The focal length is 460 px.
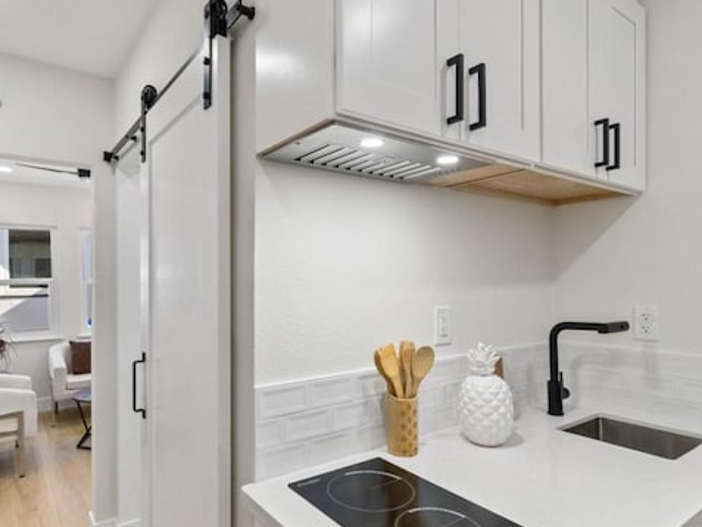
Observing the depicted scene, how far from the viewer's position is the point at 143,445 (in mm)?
1741

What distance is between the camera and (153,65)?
5.85ft

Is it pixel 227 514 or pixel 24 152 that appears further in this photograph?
pixel 24 152

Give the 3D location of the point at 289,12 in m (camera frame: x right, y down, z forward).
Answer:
(-0.13, -0.53, 0.99)

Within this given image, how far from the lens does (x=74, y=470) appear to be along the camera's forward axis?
325cm

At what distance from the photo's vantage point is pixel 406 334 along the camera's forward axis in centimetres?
141

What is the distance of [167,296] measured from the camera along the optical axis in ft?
5.00

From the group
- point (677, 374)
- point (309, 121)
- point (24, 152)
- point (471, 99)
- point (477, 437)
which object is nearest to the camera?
point (309, 121)

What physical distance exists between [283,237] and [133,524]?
6.91 feet

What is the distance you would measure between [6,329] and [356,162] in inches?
202

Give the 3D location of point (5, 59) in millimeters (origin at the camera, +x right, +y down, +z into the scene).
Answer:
(-1595, -940, 2031)

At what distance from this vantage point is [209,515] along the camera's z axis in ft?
3.88

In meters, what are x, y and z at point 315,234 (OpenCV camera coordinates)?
(-0.09, -0.07, 1.20)

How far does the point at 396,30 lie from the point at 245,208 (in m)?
0.52

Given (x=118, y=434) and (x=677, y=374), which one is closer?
(x=677, y=374)

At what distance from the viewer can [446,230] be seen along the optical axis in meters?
1.53

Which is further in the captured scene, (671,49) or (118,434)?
(118,434)

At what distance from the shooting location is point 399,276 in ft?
4.57

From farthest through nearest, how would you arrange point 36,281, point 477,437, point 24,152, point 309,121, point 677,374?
point 36,281 → point 24,152 → point 677,374 → point 477,437 → point 309,121

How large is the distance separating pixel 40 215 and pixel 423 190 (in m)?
4.92

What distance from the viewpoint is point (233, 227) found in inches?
46.7

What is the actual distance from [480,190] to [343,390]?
0.84 meters

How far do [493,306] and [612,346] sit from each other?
493 mm
